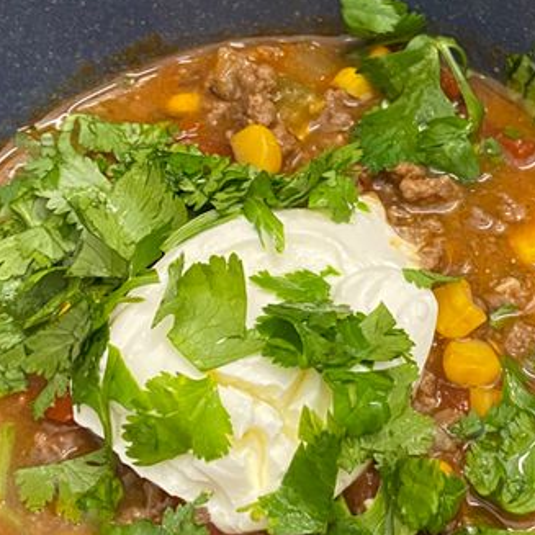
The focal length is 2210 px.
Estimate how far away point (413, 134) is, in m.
0.363
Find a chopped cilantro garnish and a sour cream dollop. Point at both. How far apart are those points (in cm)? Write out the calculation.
Chopped cilantro garnish: at (82, 244), depth ≈ 34.9 cm
Sour cream dollop: at (256, 375), depth ≈ 33.0 cm
Difference across the image ≈ 3.5 cm
Depth difference = 34.9 - 33.0 = 1.9 cm
Straight-line distance = √(difference across the image² + depth difference²) = √(3.5² + 1.9²) = 4.0 cm
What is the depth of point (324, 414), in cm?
32.9
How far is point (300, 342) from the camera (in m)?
0.326
